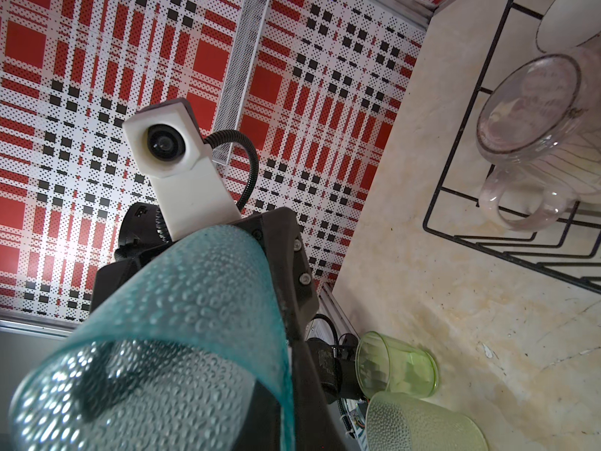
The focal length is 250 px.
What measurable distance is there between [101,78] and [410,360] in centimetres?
80.9

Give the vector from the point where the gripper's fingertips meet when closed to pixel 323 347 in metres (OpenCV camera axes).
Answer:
(0.047, 0.156, 0.366)

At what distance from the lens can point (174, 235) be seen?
0.524 ft

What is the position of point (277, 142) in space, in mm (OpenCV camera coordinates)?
(-62, -209, 673)

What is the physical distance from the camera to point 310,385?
0.074 meters

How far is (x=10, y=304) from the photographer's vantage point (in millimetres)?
617

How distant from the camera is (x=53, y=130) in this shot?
55.2cm

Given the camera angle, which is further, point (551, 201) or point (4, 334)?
point (4, 334)

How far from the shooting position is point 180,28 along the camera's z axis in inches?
22.19

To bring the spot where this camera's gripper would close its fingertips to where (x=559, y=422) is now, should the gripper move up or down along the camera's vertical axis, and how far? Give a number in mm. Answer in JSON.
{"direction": "down", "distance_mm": 125}

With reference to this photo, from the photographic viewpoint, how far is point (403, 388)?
353 mm

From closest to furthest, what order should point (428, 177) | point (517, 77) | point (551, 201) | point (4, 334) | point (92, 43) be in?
point (517, 77)
point (551, 201)
point (428, 177)
point (92, 43)
point (4, 334)

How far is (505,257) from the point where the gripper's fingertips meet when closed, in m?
0.215

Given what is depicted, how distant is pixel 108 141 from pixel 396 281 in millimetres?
720

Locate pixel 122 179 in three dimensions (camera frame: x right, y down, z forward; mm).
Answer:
(-450, -109, 610)

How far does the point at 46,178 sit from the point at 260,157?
0.517 meters

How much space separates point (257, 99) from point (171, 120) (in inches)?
22.13

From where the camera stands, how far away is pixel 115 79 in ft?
1.828

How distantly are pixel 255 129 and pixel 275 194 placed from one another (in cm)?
17.1

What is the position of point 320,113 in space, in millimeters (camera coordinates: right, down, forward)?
(52, -284, 682)

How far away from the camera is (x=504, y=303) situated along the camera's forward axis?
1.058 feet

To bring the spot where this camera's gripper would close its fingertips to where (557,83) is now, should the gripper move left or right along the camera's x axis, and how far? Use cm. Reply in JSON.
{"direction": "right", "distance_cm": 19.3}

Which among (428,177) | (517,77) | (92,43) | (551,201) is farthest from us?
(92,43)

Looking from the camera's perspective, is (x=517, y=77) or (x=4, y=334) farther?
(x=4, y=334)

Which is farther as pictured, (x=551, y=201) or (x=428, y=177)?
(x=428, y=177)

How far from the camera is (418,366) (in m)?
0.369

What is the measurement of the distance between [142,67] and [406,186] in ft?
2.145
